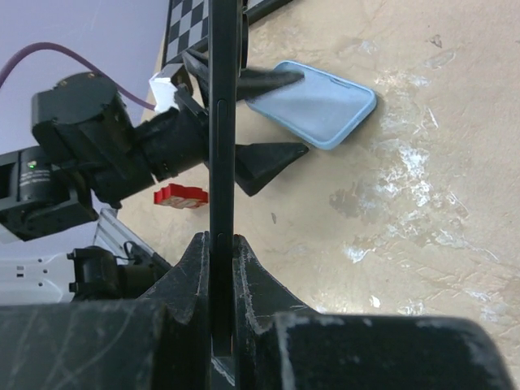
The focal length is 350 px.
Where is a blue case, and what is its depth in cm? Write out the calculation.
Location: (321, 107)
Opposite edges: (294, 133), (329, 74)
Size in pixels = sqrt((329 - 294)^2 + (133 - 74)^2) = 69 px
Physical size ≈ 7.5 cm
Depth = focal length * physical size / size in pixels = 350 * 7.5 / 69 = 38.0 cm
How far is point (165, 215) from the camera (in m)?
0.618
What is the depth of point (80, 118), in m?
0.252
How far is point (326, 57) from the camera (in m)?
0.400
